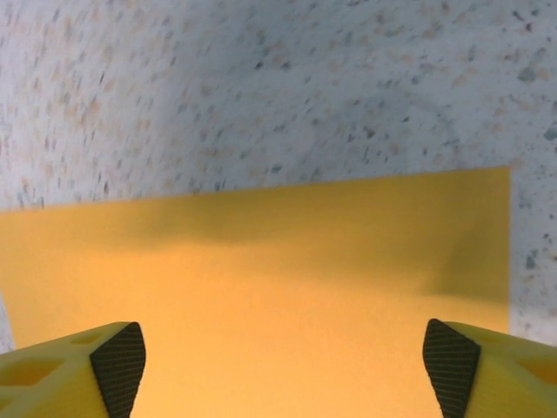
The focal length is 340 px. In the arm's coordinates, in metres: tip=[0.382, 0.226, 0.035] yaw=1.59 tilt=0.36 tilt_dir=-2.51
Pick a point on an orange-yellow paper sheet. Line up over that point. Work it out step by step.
Orange-yellow paper sheet: pixel (285, 302)
Going straight down, the gripper lands at: (300, 300)
Error right in the image ≈ -0.005 m
Error up in the image ≈ -0.002 m
Image right, in the arm's axes = (cos(yaw), sin(yaw)) = (cos(1.59), sin(1.59)) = (-0.019, 1.000)
Image up, in the arm's axes = (-sin(yaw), cos(yaw)) = (-1.000, -0.019)
Move = error right * image right + error up * image up = -0.005 * (-0.019, 1.000) + (-0.002) * (-1.000, -0.019) = (0.002, -0.005) m
Target = tip + move = (0.382, 0.226) + (0.002, -0.005) = (0.384, 0.221) m
Distance to move = sqrt(0.002^2 + (-0.005)^2) = 0.005 m
Lined up before the move (within 0.02 m)? 0.005 < 0.02, so yes
